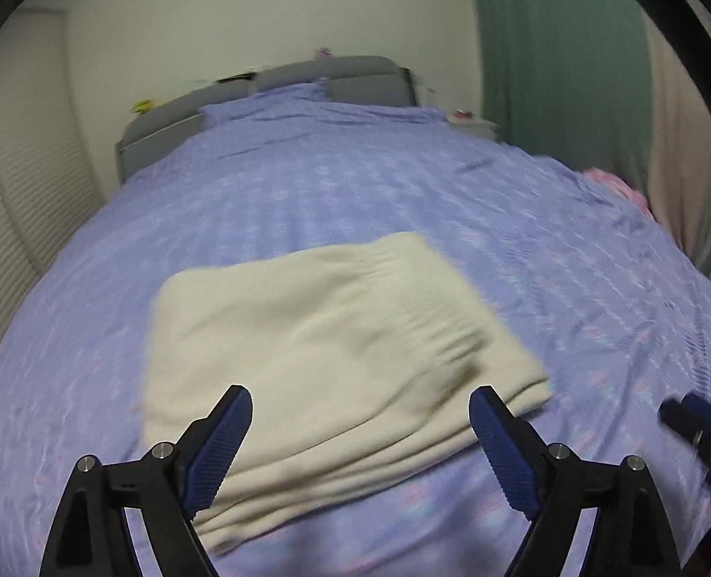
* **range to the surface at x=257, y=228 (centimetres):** 47.3
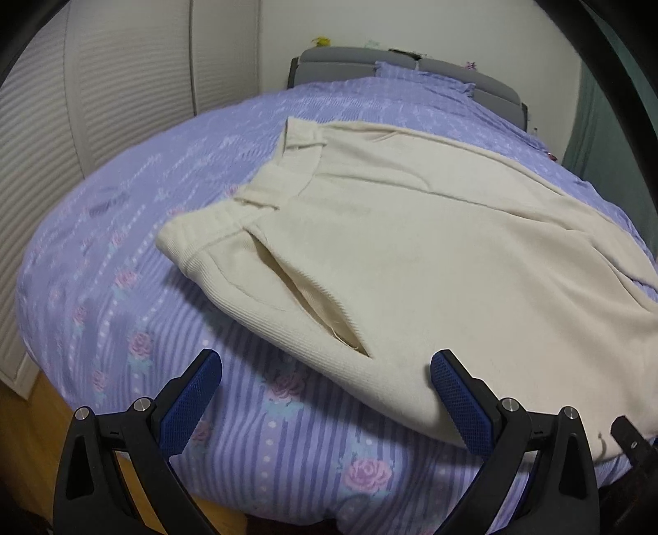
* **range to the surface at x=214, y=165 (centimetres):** 31.4
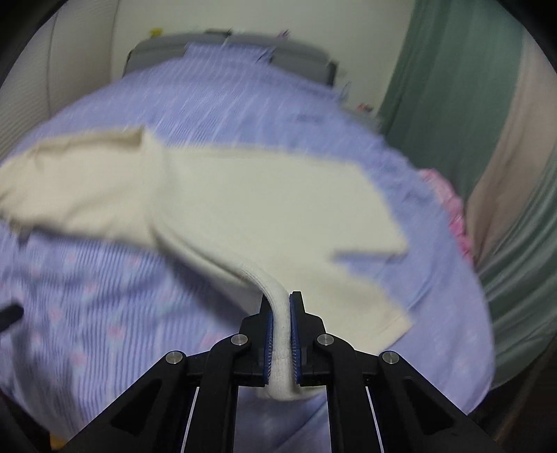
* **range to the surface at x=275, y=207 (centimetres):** 29.9
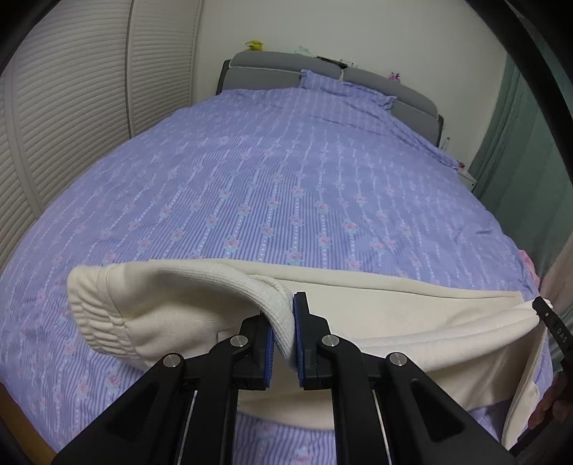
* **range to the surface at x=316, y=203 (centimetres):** 46.9
